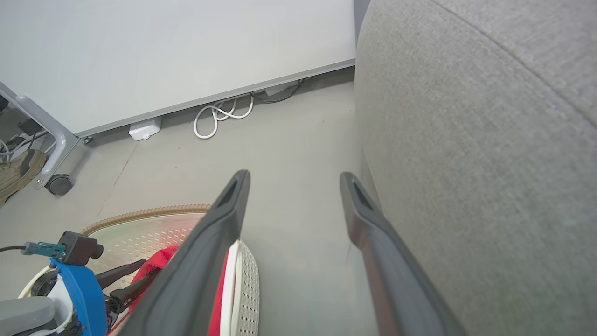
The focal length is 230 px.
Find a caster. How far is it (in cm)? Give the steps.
Pixel: (59, 184)
Edges: (51, 192), (68, 175)
Span in the image = √((68 - 51)² + (192 - 175)²) = 24 px
Physical span ≈ 6.5 cm
Depth = focal length · physical span / span in the image = 230 · 6.5 / 24 = 62.3 cm
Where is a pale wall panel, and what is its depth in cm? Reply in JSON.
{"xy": [163, 56], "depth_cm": 55.6}
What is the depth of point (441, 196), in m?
0.134
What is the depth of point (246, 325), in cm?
25.6
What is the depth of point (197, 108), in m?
0.776
